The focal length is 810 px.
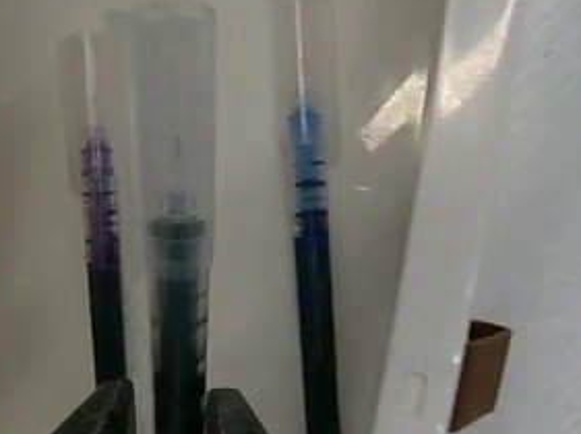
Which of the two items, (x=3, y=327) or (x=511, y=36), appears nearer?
(x=511, y=36)

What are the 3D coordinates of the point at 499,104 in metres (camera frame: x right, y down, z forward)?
(0.037, -0.020, 0.154)

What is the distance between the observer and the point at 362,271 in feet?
0.763

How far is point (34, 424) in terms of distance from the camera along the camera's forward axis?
241 mm

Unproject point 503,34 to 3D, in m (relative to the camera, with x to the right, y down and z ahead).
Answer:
(0.037, -0.032, 0.153)

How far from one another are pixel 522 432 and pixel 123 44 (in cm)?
15.6

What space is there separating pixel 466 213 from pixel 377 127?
0.080 metres

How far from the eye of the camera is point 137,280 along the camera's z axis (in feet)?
0.771

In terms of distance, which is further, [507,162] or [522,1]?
[507,162]

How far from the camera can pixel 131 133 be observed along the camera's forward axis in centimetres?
23.4

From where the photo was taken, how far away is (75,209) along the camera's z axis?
236 millimetres

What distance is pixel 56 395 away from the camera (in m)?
0.240

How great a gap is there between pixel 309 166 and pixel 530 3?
0.231 feet

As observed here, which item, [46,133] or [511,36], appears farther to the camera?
[46,133]

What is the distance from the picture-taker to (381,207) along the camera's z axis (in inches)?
9.11

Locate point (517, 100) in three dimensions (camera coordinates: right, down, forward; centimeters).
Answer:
(5.9, -3.0, 22.6)

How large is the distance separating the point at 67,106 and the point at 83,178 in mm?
21

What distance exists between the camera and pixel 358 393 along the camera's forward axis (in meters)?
0.234

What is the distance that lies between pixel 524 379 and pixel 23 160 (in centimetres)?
15.6

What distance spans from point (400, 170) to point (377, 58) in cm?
3.1

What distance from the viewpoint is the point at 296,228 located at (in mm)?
225
